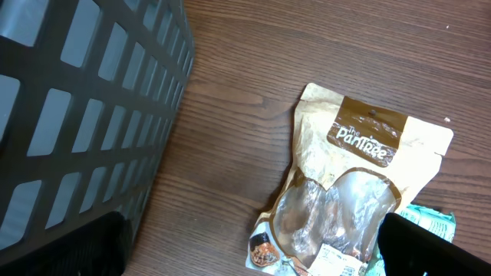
On the horizontal axis of the image, the snack pouch at column 439, row 222 is positioned relative to the gripper on the right.
Side of the gripper the brown Pantree snack bag at column 369, row 150 is on (as seen in the image): right
Looking at the image, the brown Pantree snack bag at column 369, row 150 is positioned relative to the snack pouch at column 439, row 222 in this vertical direction: up.
